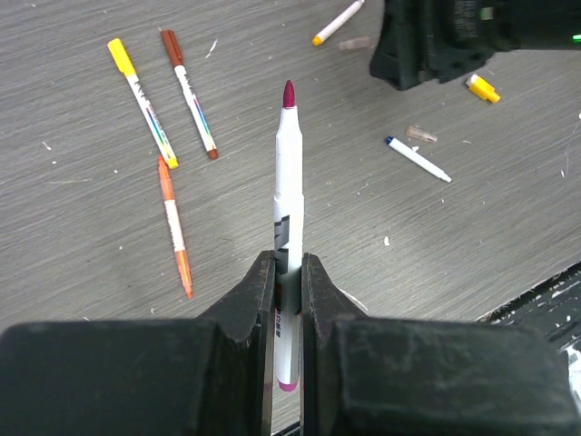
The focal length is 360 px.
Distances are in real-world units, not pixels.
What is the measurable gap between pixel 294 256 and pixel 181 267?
23.2 centimetres

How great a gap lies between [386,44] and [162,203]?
0.251m

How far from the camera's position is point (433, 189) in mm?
384

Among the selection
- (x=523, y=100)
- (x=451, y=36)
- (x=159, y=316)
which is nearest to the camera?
(x=451, y=36)

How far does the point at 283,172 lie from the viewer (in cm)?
11.1

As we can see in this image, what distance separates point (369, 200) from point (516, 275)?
0.605 ft

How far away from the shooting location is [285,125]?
10.5 centimetres

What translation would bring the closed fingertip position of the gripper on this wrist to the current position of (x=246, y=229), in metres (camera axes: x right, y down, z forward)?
(-0.041, -0.008, 0.198)

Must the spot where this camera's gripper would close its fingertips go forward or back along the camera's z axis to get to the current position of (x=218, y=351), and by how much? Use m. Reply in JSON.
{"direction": "back", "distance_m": 0.108}

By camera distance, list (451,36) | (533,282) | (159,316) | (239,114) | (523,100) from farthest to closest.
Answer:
(523,100)
(533,282)
(239,114)
(159,316)
(451,36)

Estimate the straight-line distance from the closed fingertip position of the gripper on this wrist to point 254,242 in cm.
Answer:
20.1

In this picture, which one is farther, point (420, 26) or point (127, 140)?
point (127, 140)

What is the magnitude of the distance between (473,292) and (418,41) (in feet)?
0.838

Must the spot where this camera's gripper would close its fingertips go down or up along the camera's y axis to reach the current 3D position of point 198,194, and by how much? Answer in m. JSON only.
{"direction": "up", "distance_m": 0.041}

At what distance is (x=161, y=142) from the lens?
1.113 ft

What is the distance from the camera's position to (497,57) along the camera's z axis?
16.55 inches

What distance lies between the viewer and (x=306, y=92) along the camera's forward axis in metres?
0.377

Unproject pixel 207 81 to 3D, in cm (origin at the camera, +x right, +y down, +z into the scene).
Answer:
(-8.6, -14.2, 36.2)

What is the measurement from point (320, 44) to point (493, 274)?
312 mm

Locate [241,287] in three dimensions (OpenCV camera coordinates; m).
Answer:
(-0.014, 0.019, 0.103)

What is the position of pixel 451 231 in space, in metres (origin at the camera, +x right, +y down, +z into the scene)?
(0.173, 0.012, 0.380)

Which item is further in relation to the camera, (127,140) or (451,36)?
(127,140)

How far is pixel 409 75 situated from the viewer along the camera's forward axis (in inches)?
11.52

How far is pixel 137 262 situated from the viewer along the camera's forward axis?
328 mm

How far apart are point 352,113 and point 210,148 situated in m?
0.156

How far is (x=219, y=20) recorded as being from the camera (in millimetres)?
374

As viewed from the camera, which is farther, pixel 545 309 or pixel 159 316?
pixel 545 309
